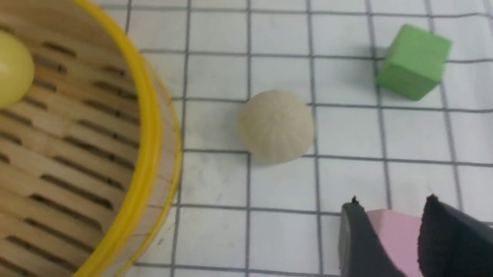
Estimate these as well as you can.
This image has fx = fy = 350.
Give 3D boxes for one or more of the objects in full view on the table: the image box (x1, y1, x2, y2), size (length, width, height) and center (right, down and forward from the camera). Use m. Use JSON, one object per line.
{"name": "beige dumpling", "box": [238, 90, 314, 163], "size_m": [0.049, 0.044, 0.040], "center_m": [0.020, -0.005, 0.239]}
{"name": "green block", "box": [376, 24, 452, 100], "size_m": [0.037, 0.034, 0.036], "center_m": [0.116, -0.051, 0.248]}

